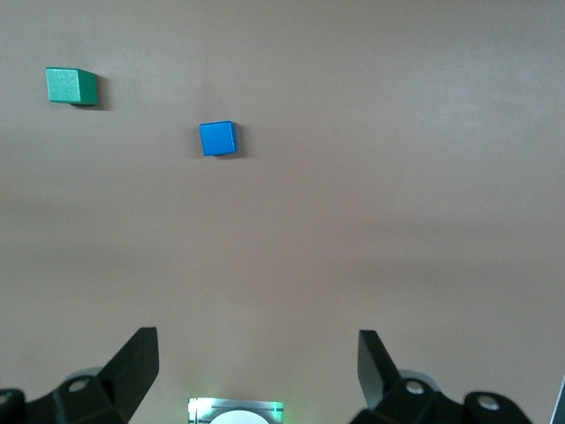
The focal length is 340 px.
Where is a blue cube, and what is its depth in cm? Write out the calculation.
Pixel: (218, 136)
Edge pixels: (201, 140), (236, 136)
Size in pixels = sqrt((236 - 201)^2 + (140 - 136)^2) = 35 px
Physical size: about 5.4 cm
Distance from the camera = focal length * physical size / size in pixels = 340 * 5.4 / 35 = 52.5 cm
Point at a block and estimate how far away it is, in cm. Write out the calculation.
Pixel: (71, 86)
Edge pixels: (70, 103), (72, 68)
Size in pixels = sqrt((72 - 70)^2 + (103 - 68)^2) = 35 px
Physical size: about 5.1 cm
Distance from the camera = focal length * physical size / size in pixels = 340 * 5.1 / 35 = 49.5 cm
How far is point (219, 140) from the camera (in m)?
0.533
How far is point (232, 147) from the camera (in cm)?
53.5
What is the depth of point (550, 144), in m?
0.589
